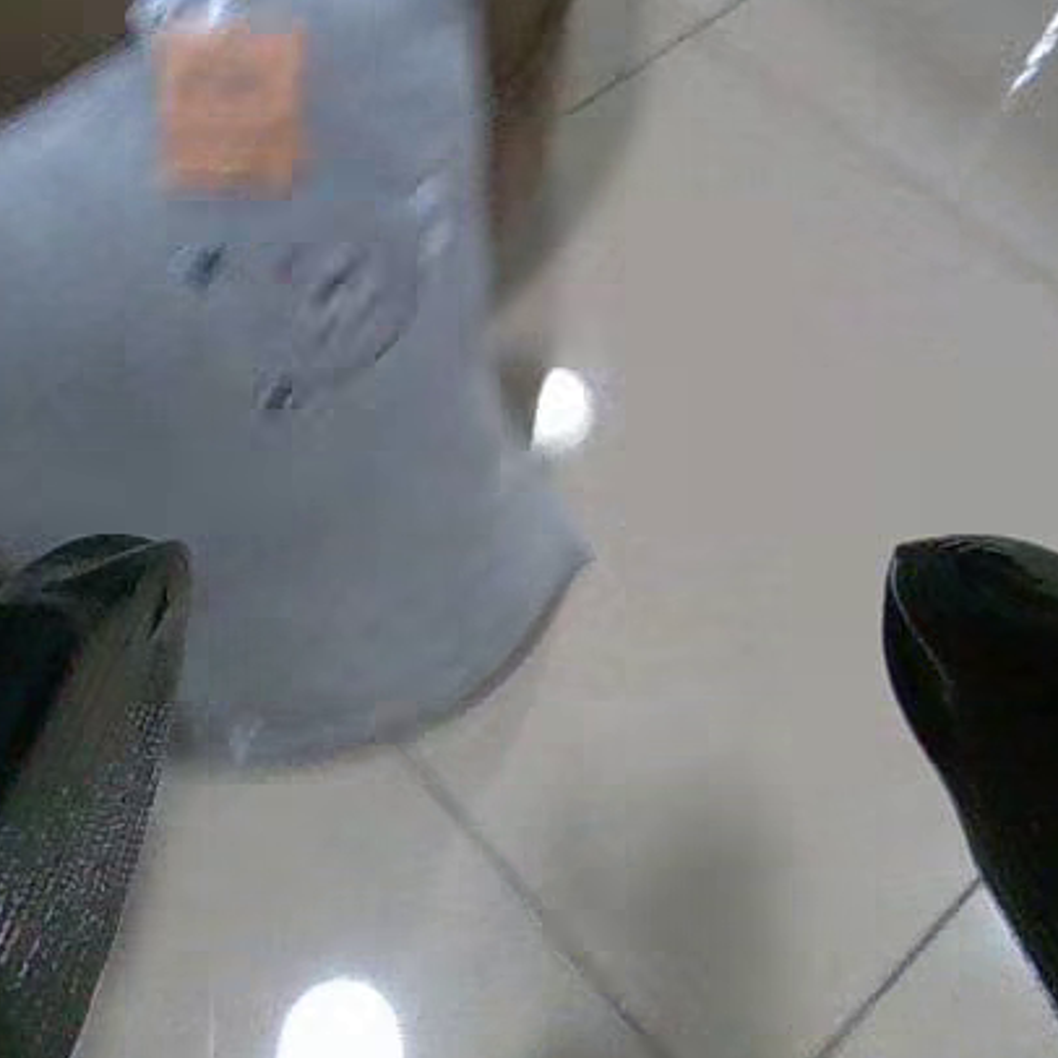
Relative to the grey pillow at (61, 347), is the camera's pointing error a rightward one?
[1] no
[2] yes
Answer: [2] yes
I want a half-size crop that includes the grey pillow at (61, 347). Which half do I discard, right or left?
[1] left
[2] right
Answer: [2] right
